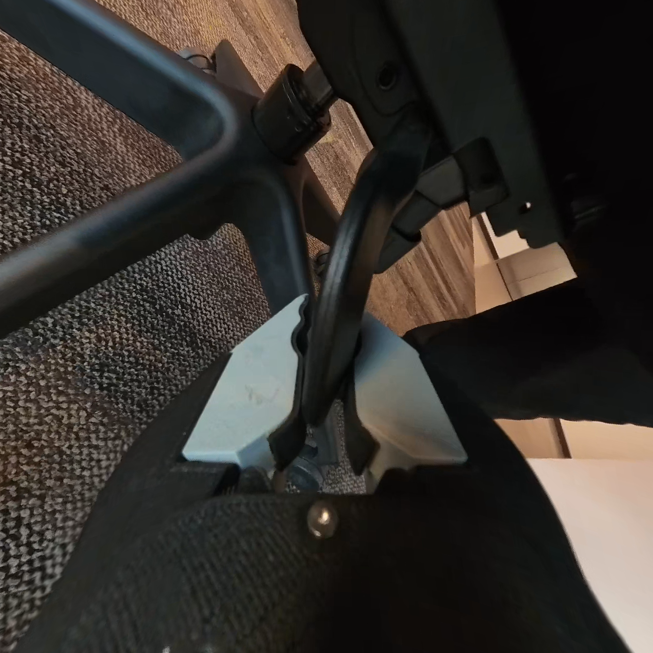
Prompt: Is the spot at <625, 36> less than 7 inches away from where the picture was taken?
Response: Yes.

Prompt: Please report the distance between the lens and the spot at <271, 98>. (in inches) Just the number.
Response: 8.1

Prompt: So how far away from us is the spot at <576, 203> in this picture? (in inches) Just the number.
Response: 5.4

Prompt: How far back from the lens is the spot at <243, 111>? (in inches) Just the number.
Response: 8.5

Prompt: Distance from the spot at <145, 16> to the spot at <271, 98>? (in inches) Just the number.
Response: 18.8

